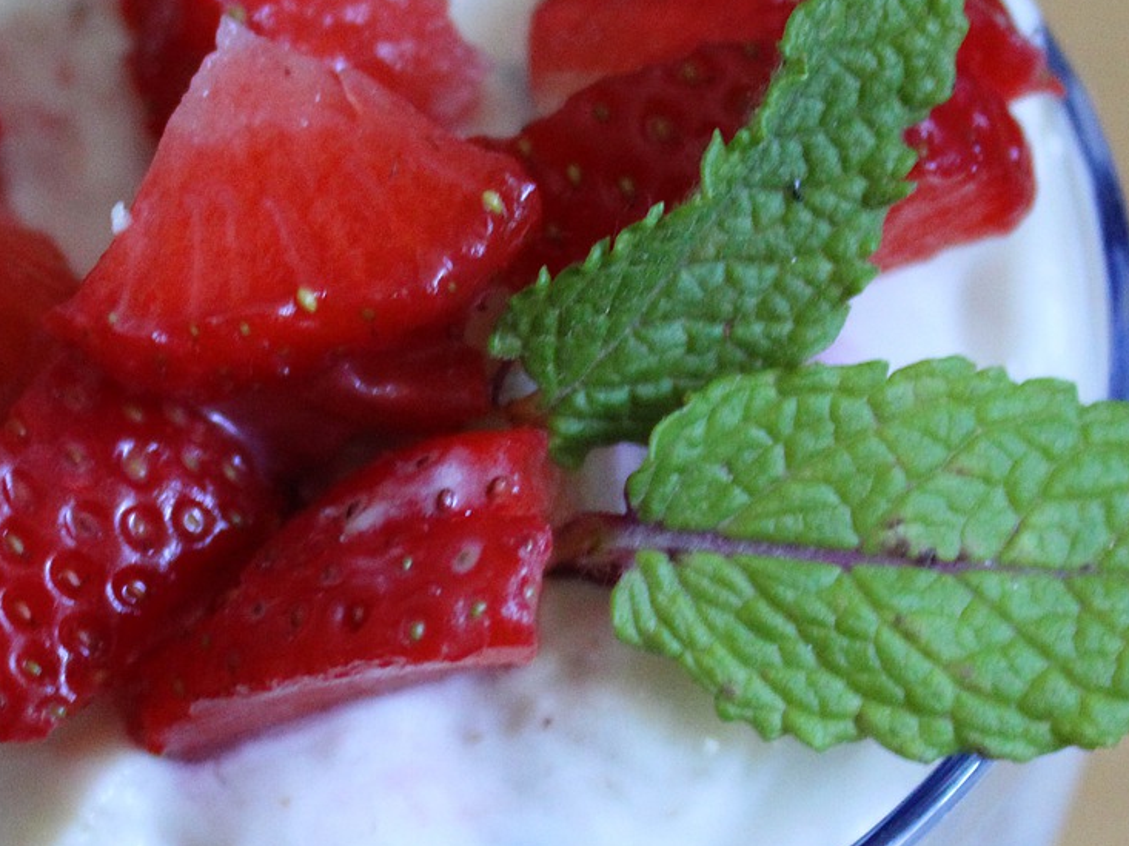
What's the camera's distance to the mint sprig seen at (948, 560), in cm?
20.3 cm

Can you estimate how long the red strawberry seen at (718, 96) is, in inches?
1.0 in

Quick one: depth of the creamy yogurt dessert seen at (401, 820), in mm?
207 mm

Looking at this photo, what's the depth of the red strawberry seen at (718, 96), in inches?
8.2 in

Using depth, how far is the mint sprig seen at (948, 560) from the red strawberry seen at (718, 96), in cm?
2.6 cm

